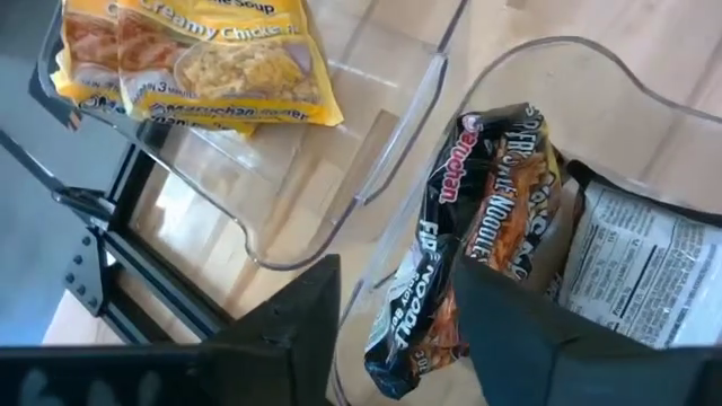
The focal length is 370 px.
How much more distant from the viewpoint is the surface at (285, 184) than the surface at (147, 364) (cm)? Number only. 26
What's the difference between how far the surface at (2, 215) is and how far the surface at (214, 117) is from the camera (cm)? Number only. 124
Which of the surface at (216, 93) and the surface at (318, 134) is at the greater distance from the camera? surface at (318, 134)
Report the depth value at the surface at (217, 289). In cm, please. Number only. 31
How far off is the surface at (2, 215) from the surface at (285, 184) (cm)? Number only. 185
